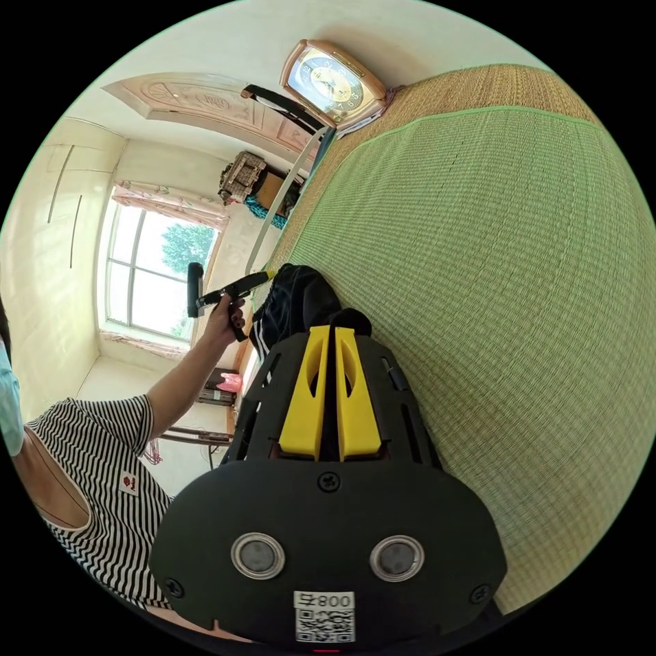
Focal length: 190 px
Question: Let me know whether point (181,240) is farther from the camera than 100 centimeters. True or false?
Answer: True

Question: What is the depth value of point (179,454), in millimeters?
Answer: 2070 millimeters

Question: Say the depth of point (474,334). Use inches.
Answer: 5.0 inches

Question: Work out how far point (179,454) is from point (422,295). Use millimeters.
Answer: 3635 millimeters

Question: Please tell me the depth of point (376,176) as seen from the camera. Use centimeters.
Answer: 29.3 centimeters

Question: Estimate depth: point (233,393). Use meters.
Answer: 3.235 meters

